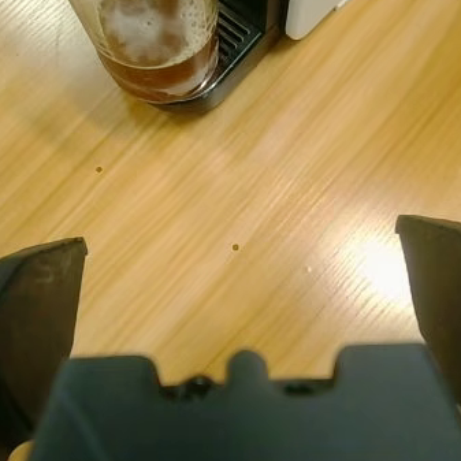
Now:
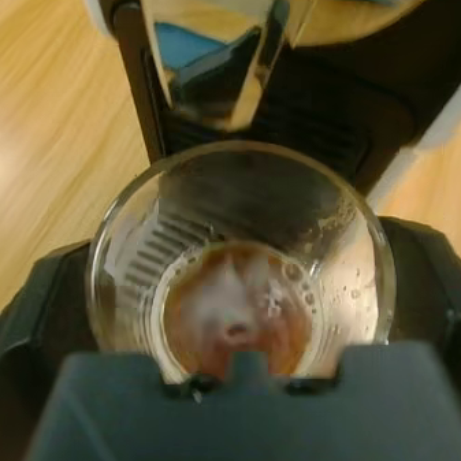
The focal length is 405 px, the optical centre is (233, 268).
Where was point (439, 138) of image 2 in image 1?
out of view
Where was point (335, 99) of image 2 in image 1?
out of view
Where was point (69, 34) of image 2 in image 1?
out of view
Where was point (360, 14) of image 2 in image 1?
out of view
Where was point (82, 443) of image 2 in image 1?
on the gripper
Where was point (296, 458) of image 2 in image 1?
on the gripper
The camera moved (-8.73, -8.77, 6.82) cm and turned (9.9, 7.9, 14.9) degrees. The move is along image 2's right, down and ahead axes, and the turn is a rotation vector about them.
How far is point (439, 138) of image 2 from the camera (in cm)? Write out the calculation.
Same point in image 1: out of view, so can't triangulate
Depth by eye ≈ 10.3 cm
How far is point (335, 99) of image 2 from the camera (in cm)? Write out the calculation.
Same point in image 1: out of view, so can't triangulate
Depth by eye ≈ 10.1 cm
